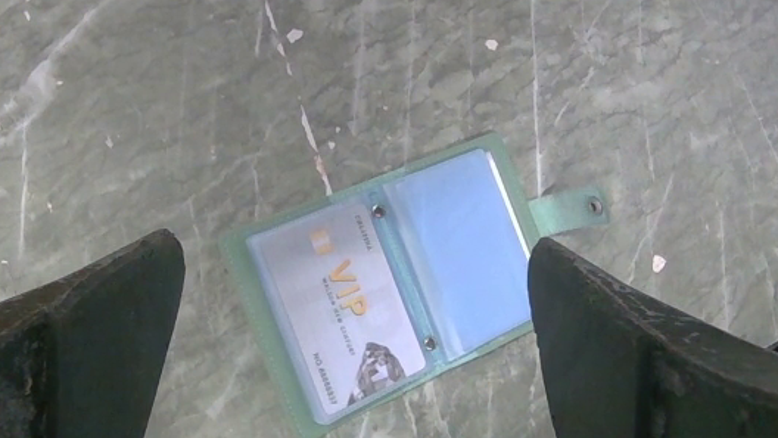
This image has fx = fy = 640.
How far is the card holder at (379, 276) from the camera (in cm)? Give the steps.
Real size ≈ 10.0 cm
Opposite edges: (392, 173), (465, 360)
Size in the image = sqrt((465 - 392)^2 + (360 - 173)^2) = 201 px
Depth = focal length * real size / size in the image = 640 * 10.0 / 201 = 31.8 cm
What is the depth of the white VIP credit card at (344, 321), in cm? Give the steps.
Real size ≈ 8.9 cm
Opposite edges: (306, 217), (372, 394)
Size in the image = sqrt((372 - 306)^2 + (394 - 217)^2) = 189 px
Depth = focal length * real size / size in the image = 640 * 8.9 / 189 = 30.1 cm
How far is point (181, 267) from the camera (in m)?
0.151
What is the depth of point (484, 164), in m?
0.339
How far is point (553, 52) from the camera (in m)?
0.374
